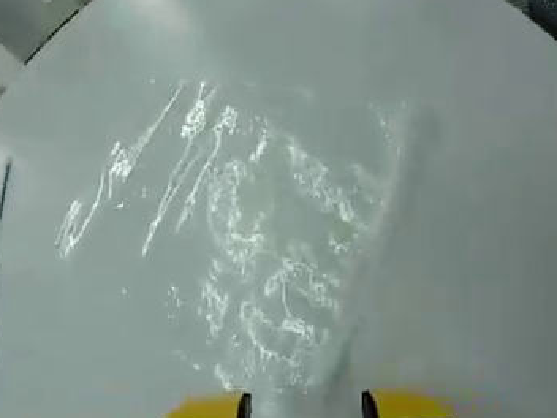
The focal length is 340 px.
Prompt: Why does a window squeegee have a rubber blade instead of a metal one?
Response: Rubber bends to stay pressed against the glass, so it wipes water away without scratching.

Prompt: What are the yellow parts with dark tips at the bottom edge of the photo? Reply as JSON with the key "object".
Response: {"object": "gripper fingers"}

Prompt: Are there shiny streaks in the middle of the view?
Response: Yes, there are.

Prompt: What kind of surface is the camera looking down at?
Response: A pale, smooth tabletop with a curved edge

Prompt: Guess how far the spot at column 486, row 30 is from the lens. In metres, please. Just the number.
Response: 0.178

